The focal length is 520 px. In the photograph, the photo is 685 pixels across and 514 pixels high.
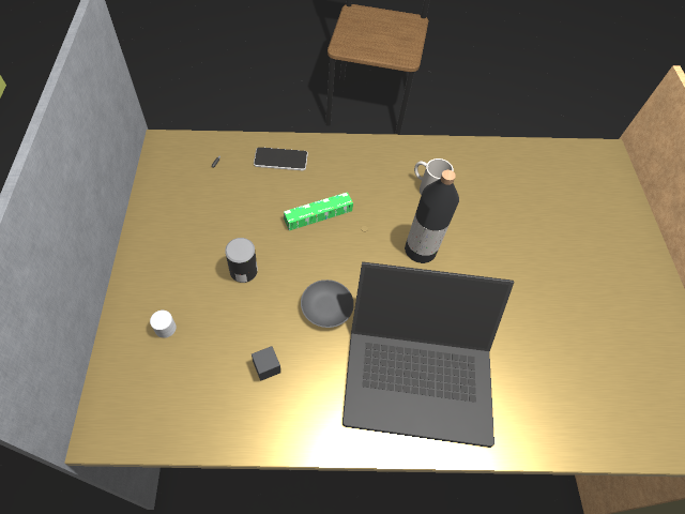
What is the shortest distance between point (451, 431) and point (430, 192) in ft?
1.78

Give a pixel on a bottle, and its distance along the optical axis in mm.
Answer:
(432, 218), 1248 mm

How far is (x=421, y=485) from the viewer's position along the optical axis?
6.212 ft

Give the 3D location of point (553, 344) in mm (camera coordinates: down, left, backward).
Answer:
(217, -522, -1320)

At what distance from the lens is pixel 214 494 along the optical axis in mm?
1817

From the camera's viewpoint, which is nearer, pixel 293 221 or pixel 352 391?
pixel 352 391

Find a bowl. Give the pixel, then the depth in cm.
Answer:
[326, 303], 132.6 cm

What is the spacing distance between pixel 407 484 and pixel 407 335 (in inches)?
35.00

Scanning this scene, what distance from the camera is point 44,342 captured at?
982mm

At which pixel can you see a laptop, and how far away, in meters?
(424, 353), 1.265 meters

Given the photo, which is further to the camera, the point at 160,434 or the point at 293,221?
the point at 293,221

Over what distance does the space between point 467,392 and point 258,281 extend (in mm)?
583

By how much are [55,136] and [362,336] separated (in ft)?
2.67

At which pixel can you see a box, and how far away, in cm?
(318,211), 143.6 cm

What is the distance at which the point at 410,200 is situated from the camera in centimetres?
152.8

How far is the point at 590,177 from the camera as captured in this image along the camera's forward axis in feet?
5.33

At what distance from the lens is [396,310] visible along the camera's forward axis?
1.23 m

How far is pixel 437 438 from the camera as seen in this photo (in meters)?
1.16

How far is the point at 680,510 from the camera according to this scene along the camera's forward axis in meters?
1.63

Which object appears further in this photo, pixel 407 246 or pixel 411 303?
pixel 407 246

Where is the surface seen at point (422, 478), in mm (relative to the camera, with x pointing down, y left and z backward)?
(807, -289, -1907)
